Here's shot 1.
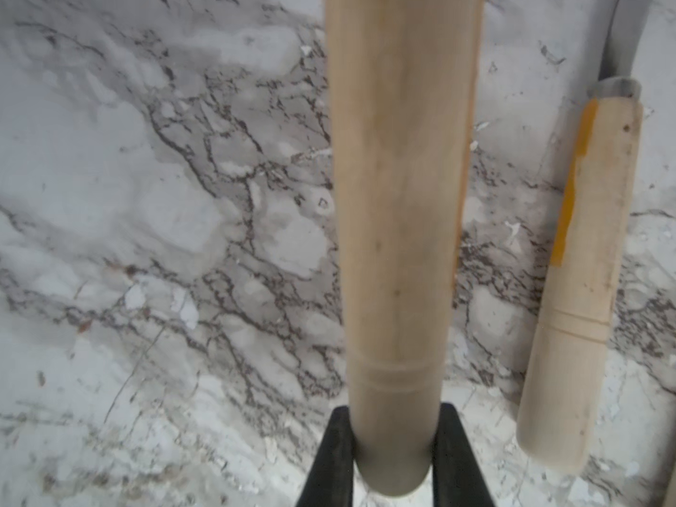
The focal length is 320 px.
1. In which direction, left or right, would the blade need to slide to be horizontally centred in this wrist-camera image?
Left
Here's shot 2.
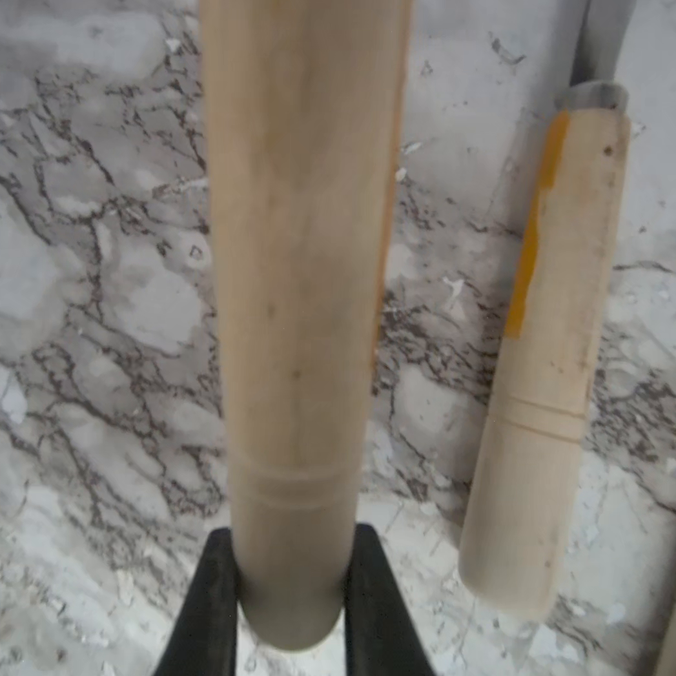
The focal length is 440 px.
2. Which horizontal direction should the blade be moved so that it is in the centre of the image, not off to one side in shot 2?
Left
